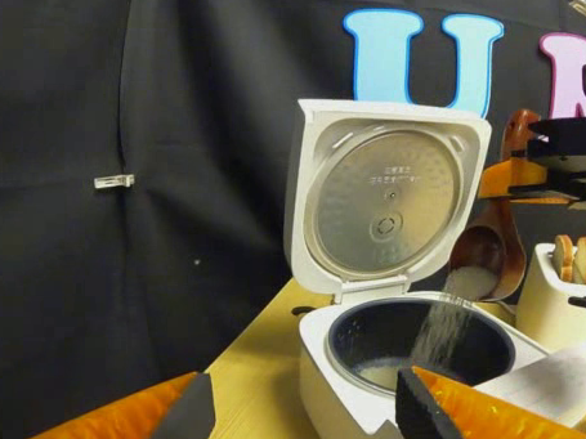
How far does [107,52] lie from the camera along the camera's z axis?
0.741 m

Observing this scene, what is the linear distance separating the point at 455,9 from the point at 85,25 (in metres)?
0.749

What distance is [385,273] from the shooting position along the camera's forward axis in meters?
0.495

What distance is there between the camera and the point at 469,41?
68.9 cm

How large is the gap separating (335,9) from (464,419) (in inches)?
32.82

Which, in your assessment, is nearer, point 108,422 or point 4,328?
point 108,422

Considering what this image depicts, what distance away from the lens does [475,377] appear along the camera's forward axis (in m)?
0.413

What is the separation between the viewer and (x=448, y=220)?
0.491 metres

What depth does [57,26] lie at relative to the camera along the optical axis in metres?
0.608

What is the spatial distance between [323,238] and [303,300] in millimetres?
378

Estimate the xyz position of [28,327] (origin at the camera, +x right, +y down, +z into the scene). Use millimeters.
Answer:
(-504, 246, 652)

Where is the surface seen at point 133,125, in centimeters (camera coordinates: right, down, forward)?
(-35.0, -22.8, 82.9)

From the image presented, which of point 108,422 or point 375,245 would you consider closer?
point 108,422

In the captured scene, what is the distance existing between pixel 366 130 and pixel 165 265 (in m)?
0.685

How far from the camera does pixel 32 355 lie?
657mm

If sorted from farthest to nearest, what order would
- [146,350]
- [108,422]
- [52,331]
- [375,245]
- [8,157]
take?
[146,350] > [52,331] > [8,157] > [375,245] > [108,422]

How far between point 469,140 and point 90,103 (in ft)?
2.317

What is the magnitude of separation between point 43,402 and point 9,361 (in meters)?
0.146

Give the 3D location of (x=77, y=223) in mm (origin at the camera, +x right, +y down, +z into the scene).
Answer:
(-436, 15, 757)

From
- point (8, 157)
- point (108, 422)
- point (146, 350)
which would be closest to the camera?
point (108, 422)

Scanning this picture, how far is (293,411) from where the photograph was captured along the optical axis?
468 mm

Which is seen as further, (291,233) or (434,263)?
(434,263)

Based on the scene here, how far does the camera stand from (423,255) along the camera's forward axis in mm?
510
